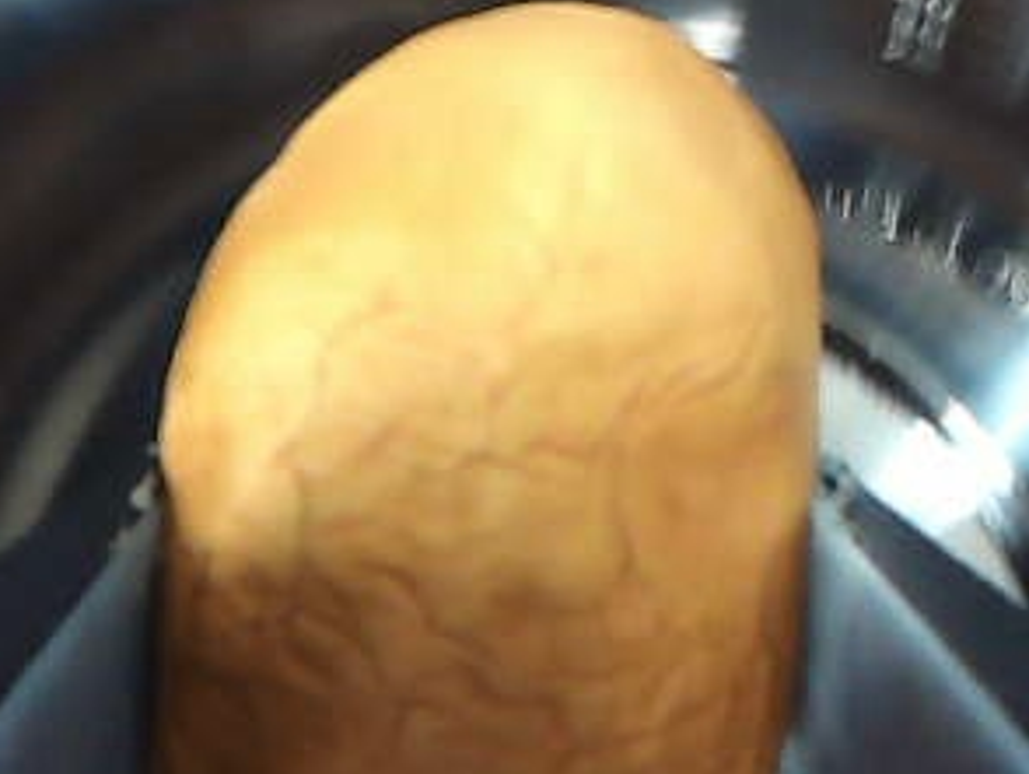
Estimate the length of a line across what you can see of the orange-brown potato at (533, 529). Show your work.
Actual size ≈ 4.8 cm
Endpoints: (160, 492), (808, 557)
Size in pixels = sqrt((808 - 160)^2 + (557 - 492)^2) = 651 px
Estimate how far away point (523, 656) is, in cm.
10.3
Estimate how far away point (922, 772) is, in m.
0.102
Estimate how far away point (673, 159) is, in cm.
11.3
